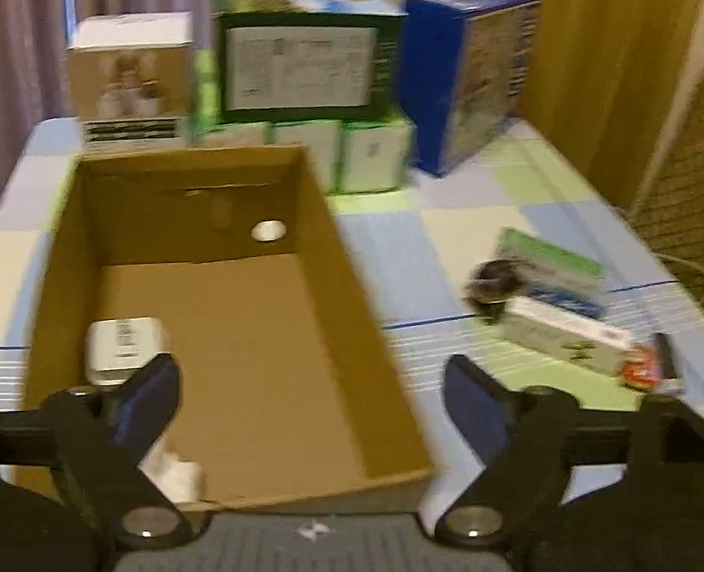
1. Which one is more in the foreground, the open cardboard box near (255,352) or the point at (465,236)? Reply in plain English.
The closer one is the open cardboard box near (255,352).
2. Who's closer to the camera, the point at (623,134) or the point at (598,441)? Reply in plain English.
It's the point at (598,441).
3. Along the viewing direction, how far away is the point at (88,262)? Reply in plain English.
Around 0.461 metres.
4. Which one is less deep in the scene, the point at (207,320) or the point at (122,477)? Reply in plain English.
It's the point at (122,477).
